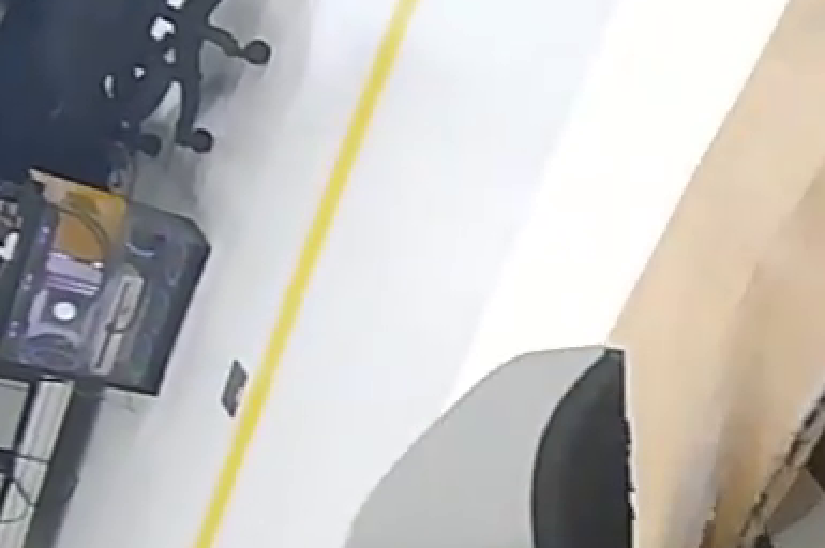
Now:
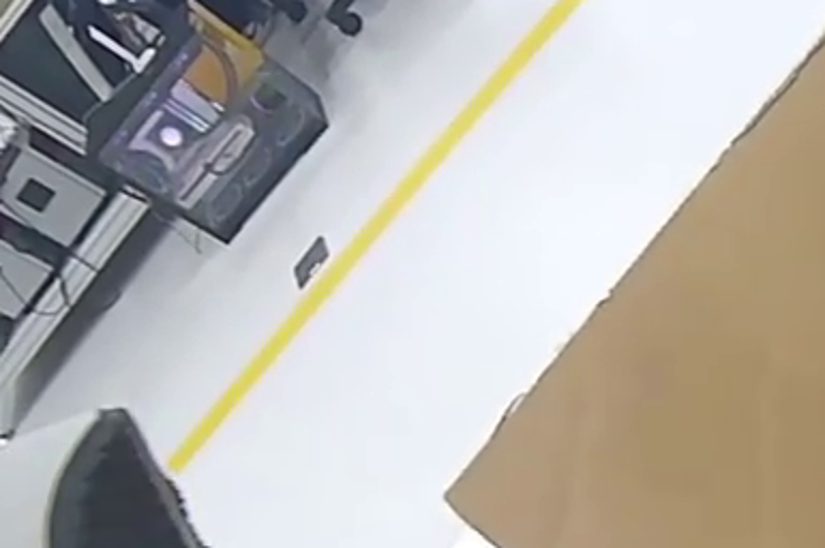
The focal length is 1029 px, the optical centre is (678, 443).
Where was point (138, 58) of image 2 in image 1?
[3, 247]
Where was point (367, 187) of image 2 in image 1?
[262, 295]
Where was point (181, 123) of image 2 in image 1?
[68, 294]
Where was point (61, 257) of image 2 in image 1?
[8, 462]
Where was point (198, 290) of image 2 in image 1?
[143, 450]
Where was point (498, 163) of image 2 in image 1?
[372, 231]
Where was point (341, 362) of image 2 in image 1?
[289, 478]
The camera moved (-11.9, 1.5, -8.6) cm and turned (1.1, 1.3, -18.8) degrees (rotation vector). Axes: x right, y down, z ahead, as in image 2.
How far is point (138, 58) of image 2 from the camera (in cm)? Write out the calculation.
In image 1: (3, 247)
Lens distortion: too large to triangulate
Estimated depth ≈ 269.2 cm
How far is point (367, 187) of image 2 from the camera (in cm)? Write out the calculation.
In image 1: (262, 295)
Lens distortion: small
Corrected for the turn = (262, 295) rotated by (-1.1, -1.3, 18.8) degrees = (304, 183)
Disparity in x = 304 − 367 = -63 px
Pixels from centre = 304 − 678 = -374 px
Depth = (focal length × move right − pixels from centre × move ahead) / disparity = (1029 × (-11.9) − (-374) × (-8.6)) / (-63) = (-12245.1 − 3216.4) / (-63) = -15461.5 / (-63) = 245.4 cm
